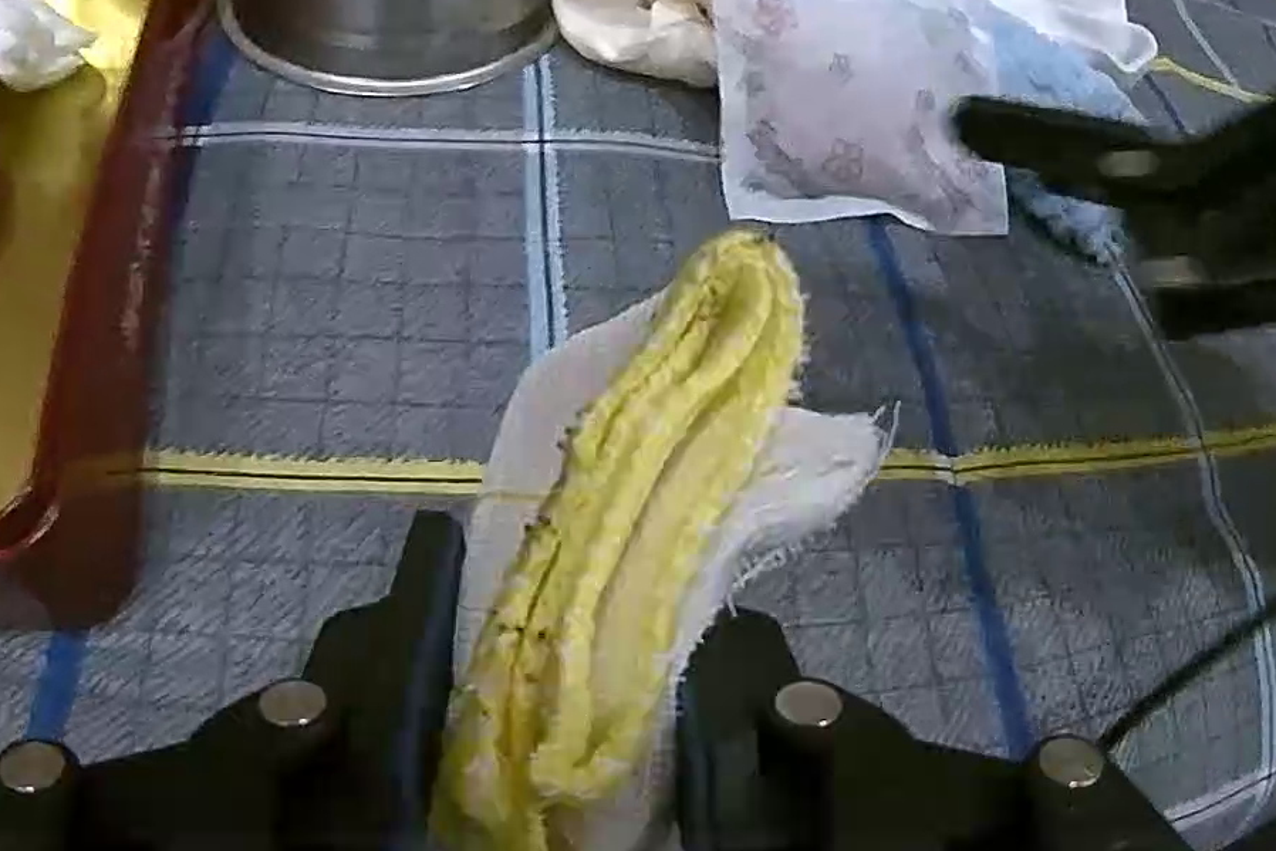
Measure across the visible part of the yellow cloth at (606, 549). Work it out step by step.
True size ~ 1.8 cm
Endpoints: (536, 519), (688, 586)
Apparent size = sqrt((688 - 536)**2 + (586 - 519)**2) = 166 px
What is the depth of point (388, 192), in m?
0.24
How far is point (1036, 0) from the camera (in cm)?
29.0
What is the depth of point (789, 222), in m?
0.25
